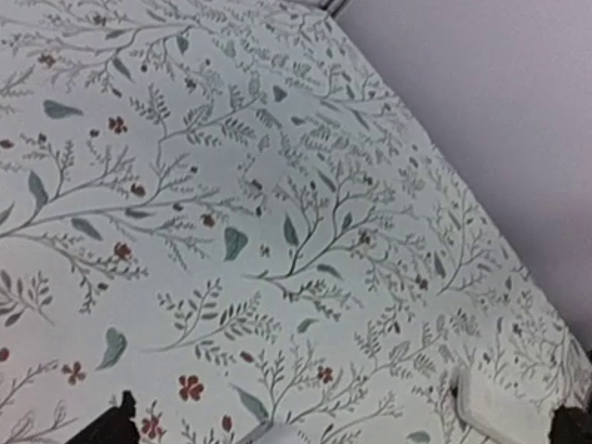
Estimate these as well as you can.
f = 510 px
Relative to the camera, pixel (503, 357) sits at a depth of forty-nine centimetres.
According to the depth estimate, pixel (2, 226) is twenty-six centimetres from the camera.
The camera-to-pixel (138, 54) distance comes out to forty-two centimetres.
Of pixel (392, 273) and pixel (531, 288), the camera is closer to pixel (392, 273).
